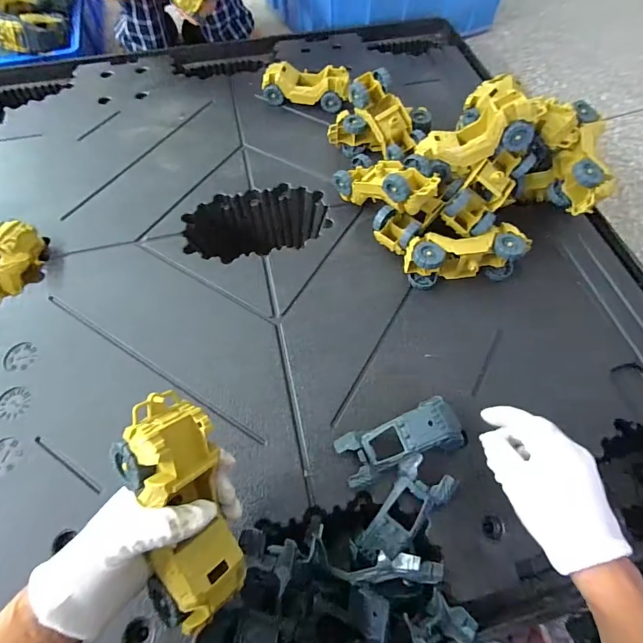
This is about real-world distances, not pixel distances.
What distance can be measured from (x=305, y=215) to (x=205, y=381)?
12.78 inches

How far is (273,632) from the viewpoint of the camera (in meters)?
0.392

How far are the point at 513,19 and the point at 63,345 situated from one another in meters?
1.401

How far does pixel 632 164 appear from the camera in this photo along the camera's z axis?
80.4 cm

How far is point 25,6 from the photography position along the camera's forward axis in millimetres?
795

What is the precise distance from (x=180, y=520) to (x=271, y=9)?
135.6 centimetres

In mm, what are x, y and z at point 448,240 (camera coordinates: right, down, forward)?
(172, -111, 510)

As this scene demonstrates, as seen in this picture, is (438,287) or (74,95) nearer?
(438,287)

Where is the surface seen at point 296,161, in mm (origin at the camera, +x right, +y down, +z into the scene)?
(-44, -282, 656)

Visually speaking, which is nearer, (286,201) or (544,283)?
(544,283)

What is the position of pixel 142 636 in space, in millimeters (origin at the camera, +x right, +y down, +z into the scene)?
(-168, 293, 403)

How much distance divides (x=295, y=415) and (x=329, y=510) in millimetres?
105

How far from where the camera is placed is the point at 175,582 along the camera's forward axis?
0.305 meters

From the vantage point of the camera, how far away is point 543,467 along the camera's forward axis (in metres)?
0.328

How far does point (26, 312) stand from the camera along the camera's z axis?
540mm

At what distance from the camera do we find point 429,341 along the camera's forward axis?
0.507 m

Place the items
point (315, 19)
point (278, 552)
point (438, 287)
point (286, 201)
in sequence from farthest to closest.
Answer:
point (315, 19), point (286, 201), point (438, 287), point (278, 552)

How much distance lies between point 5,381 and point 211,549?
369mm

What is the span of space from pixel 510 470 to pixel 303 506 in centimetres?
21.4

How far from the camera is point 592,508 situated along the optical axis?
0.301 meters

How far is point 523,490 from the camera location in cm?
33.0

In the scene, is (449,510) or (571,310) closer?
(449,510)

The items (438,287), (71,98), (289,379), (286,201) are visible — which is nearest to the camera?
(289,379)
